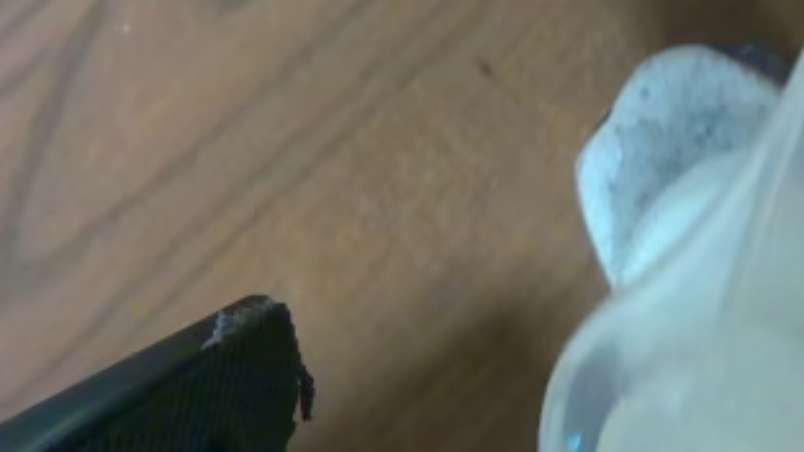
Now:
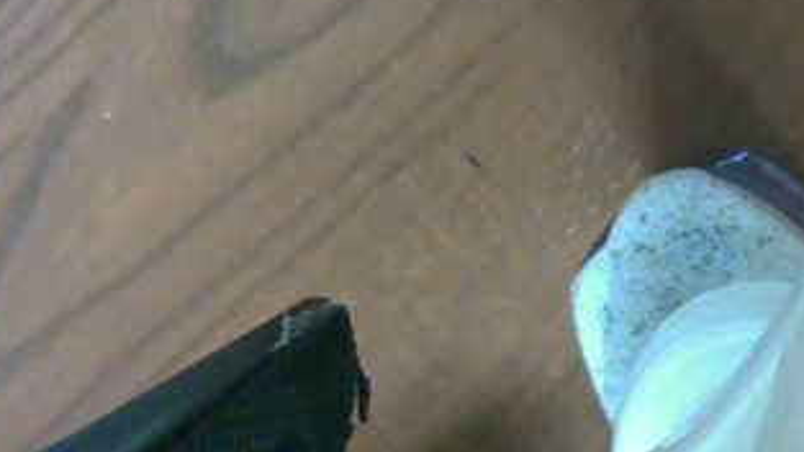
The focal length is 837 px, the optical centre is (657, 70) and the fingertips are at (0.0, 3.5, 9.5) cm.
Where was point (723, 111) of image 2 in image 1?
[729, 9]
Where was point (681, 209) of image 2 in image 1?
[683, 83]
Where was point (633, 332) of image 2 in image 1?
[635, 204]
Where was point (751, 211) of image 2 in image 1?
[751, 84]
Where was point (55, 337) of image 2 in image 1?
[88, 244]
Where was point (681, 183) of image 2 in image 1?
[683, 59]
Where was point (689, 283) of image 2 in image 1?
[690, 154]
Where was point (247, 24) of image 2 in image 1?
out of view
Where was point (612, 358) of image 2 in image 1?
[616, 230]
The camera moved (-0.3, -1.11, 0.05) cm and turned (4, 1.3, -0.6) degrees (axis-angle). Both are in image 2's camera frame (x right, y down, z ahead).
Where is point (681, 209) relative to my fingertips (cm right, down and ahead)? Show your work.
Match in image 1: (683, 83)
Lens distortion: small
With the camera's turn undone = (683, 83) rotated by (-4, -1.3, 0.6) degrees = (664, 142)
Shift in y = 142 − 209 = -67 px
Pixels from centre = 142 − 70 = 72 px
Depth = (focal length × move down − pixels from centre × move ahead) ÷ shift = (837 × (-1.11) − 72 × 0.05) ÷ (-67) = (-929.07 − 3.6) ÷ (-67) = -932.67 ÷ (-67) = 13.9 cm
Right of the camera = (x − centre x) × depth ÷ focal length = (681 − 657) × 13.9 ÷ 837 = 0.4 cm
Down from the camera = (y − centre y) × depth ÷ focal length = (209 − 70) × 13.9 ÷ 837 = 2.3 cm
From the fingertips = (right, down, depth) − fingertips = (0.4, 2.3, 13.9) − (0.0, 3.5, 9.5) = (0.4, -1.2, 4.4) cm
Between the fingers? no
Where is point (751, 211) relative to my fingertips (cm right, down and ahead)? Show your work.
Match in image 1: (751, 84)
Lens distortion: small
With the camera's turn undone = (751, 84) rotated by (-4, -1.3, 0.6) degrees = (732, 143)
Shift in y = 143 − 211 = -68 px
Pixels from centre = 143 − 70 = 73 px
Depth = (focal length × move down − pixels from centre × move ahead) ÷ shift = (837 × (-1.11) − 73 × 0.05) ÷ (-68) = (-929.07 − 3.65) ÷ (-68) = -932.72 ÷ (-68) = 13.7 cm
Right of the camera = (x − centre x) × depth ÷ focal length = (751 − 657) × 13.7 ÷ 837 = 1.5 cm
Down from the camera = (y − centre y) × depth ÷ focal length = (211 − 70) × 13.7 ÷ 837 = 2.3 cm
From the fingertips = (right, down, depth) − fingertips = (1.5, 2.3, 13.7) − (0.0, 3.5, 9.5) = (1.5, -1.2, 4.2) cm
Between the fingers? no
